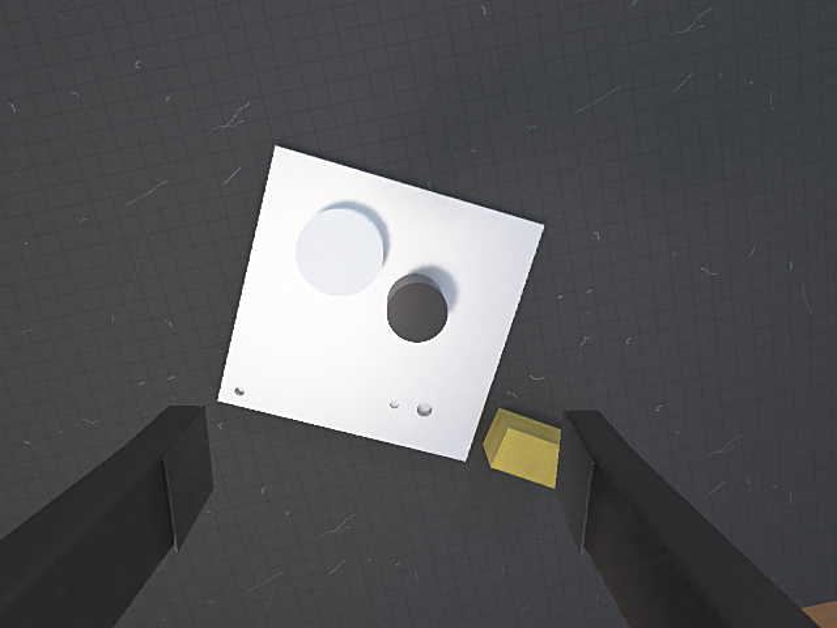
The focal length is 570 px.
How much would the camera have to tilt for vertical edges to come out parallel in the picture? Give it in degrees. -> Around 76 degrees
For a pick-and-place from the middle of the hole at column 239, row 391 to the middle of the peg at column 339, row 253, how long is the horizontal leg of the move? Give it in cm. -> Around 11.3 centimetres
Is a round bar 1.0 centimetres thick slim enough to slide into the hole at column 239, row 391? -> Nope
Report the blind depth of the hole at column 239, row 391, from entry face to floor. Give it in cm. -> Around 0.8 centimetres
